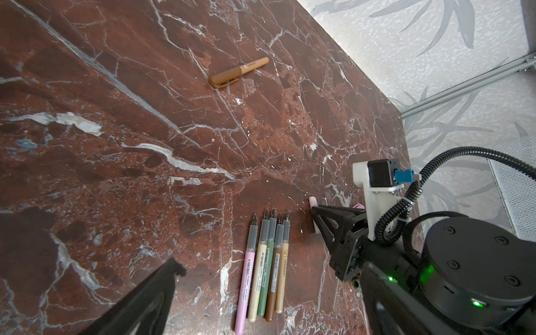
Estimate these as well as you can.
Would it be wrong to say the gripper is to the right of the brown pen at pixel 227,77 in the wrist camera image? no
Which way, right or left, should a helper shove the brown pen at pixel 227,77, as seen by the camera, so the gap between it and the gripper shrinks? right
